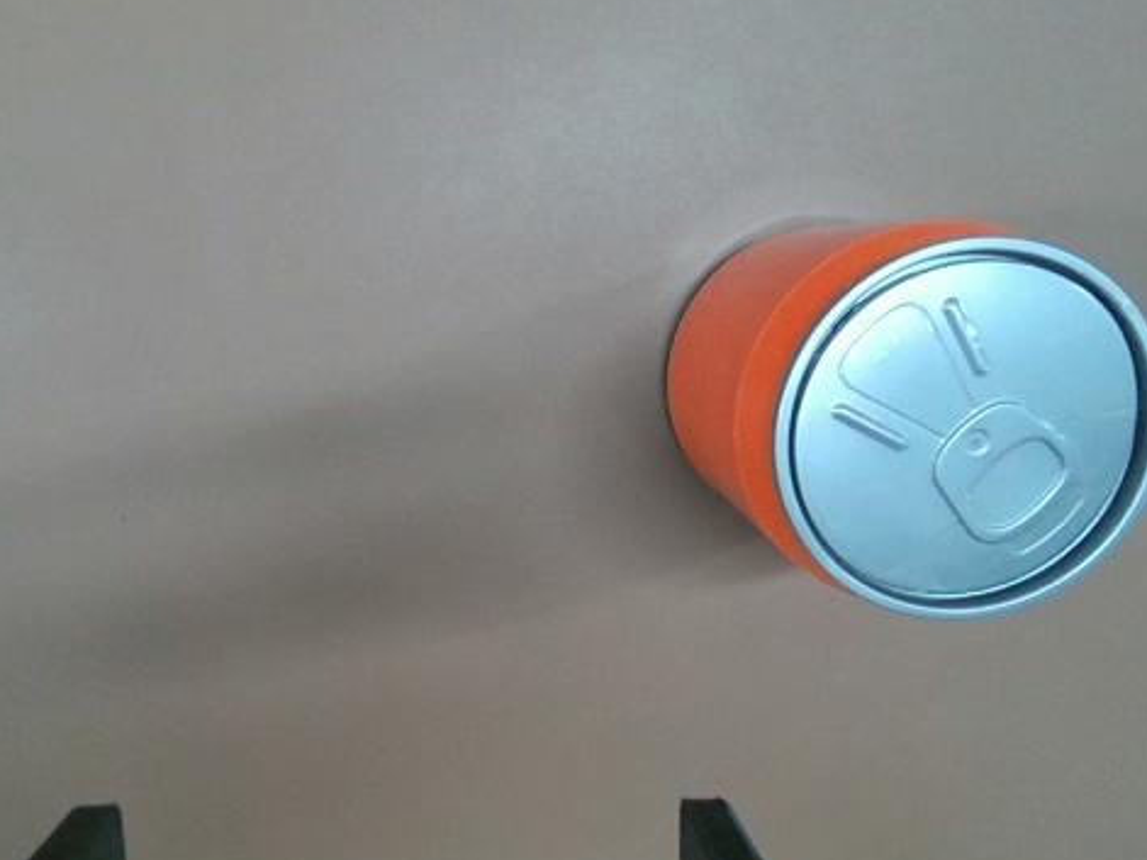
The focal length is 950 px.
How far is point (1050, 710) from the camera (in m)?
0.64
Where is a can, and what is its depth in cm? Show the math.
Location: (929, 400)
Edge pixels: (918, 222), (918, 612)
Span in pixels = 612 - 222 = 390 px
True span ≈ 17.0 cm
Depth = focal length × true span / span in pixels = 950 × 17.0 / 390 = 41.4 cm
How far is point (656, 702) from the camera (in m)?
0.65
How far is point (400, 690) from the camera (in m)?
0.65
